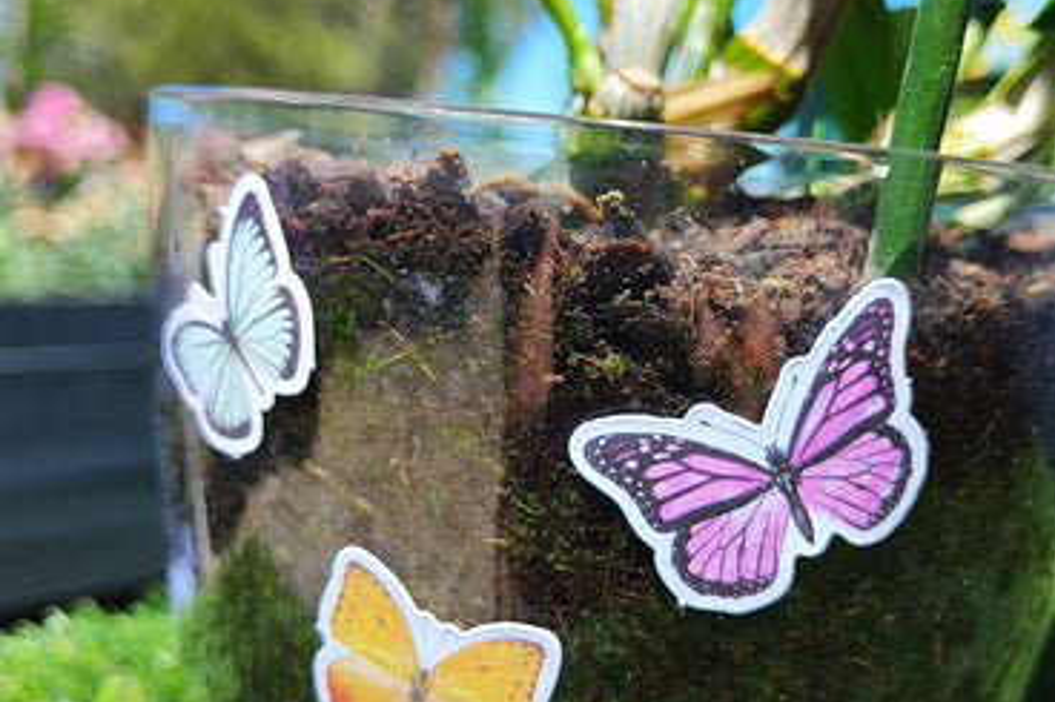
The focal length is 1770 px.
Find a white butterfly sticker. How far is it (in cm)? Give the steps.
Position in the image: (242, 325)
Endpoints: (227, 454), (259, 176)
Apparent size = √((259 - 227)² + (454 - 176)²) = 280 px
Physical size ≈ 3.9 cm
Depth = focal length · physical size / apparent size = 1770 · 3.9 / 280 = 24.7 cm
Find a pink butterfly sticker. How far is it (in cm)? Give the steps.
Position in the image: (772, 465)
Endpoints: (640, 537), (910, 385)
Apparent size = √((910 - 640)² + (537 - 385)²) = 310 px
Physical size ≈ 4.0 cm
Depth = focal length · physical size / apparent size = 1770 · 4.0 / 310 = 22.8 cm
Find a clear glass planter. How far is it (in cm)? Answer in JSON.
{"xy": [609, 563], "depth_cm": 23.2}
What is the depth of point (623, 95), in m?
0.25
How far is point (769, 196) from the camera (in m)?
0.23
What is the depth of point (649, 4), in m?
0.27
